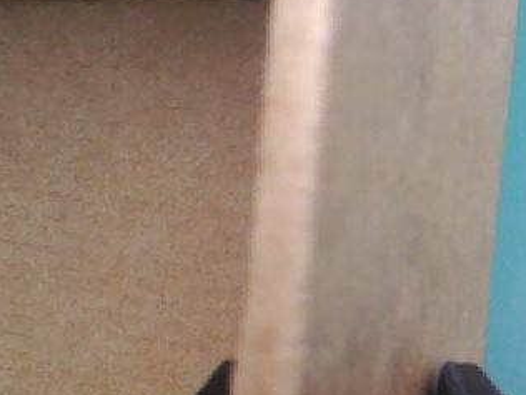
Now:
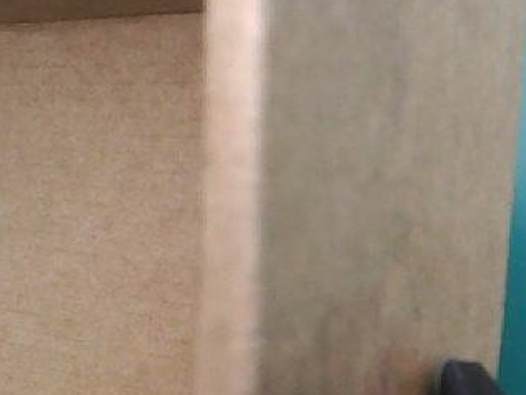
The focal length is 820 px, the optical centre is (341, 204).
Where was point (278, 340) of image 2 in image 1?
moved
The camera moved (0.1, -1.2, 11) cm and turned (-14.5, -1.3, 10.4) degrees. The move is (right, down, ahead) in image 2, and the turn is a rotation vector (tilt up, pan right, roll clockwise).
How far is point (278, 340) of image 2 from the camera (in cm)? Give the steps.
In image 1: it moved, so can't triangulate
Estimated depth ≈ 6.8 cm
